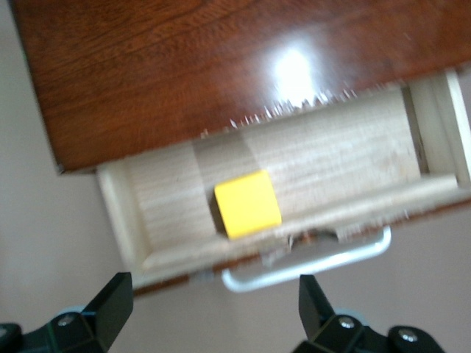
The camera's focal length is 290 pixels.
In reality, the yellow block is 5 cm wide.
